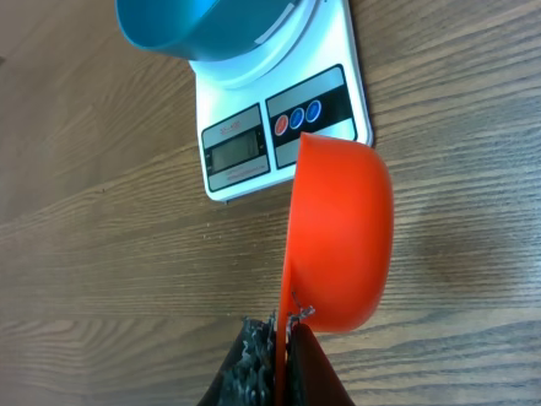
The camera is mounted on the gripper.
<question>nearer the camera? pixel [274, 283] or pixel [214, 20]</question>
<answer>pixel [214, 20]</answer>
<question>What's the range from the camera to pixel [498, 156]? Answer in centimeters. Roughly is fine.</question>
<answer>21</answer>
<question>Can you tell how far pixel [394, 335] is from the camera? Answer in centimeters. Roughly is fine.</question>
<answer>23</answer>
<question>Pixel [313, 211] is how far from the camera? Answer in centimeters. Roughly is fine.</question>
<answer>10</answer>
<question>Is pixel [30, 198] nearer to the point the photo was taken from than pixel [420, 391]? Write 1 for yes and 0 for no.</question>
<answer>0</answer>
